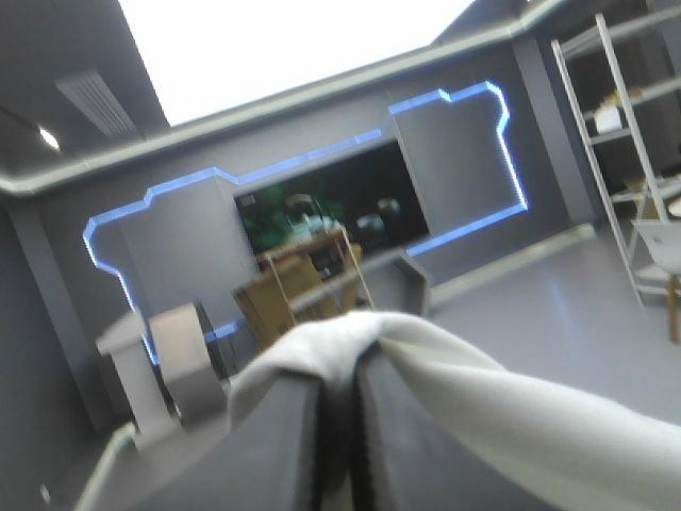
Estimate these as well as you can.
- proximity winner the spot at (521, 285) vs the spot at (313, 338): the spot at (313, 338)
- Euclidean distance the spot at (369, 73) to the spot at (601, 257): 2.73 meters
- the spot at (465, 201) observed depth: 5.35 meters
- the spot at (369, 73) z distance from camera: 5.18 meters
- the spot at (596, 310) camera depth: 3.66 meters
- the spot at (601, 257) observed depth: 4.71 meters
- range to the spot at (462, 168): 5.39 meters
- d(the spot at (313, 338), the spot at (462, 168)): 5.47 meters
